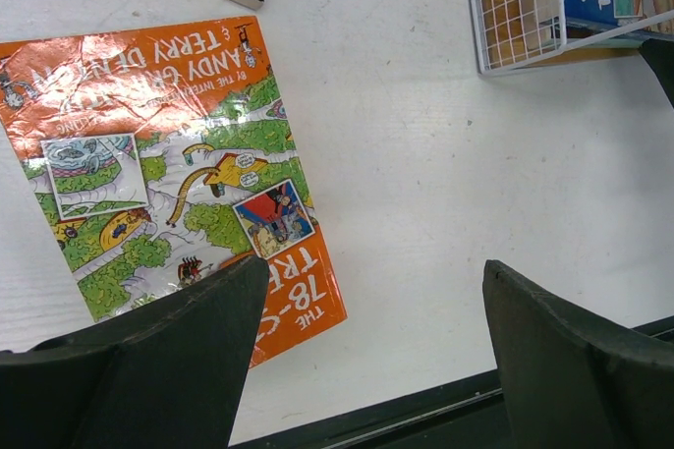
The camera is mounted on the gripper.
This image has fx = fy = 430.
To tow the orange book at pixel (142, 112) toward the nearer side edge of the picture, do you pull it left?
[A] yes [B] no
[A] yes
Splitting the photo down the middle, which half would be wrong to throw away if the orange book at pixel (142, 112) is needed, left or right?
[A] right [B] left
[B] left
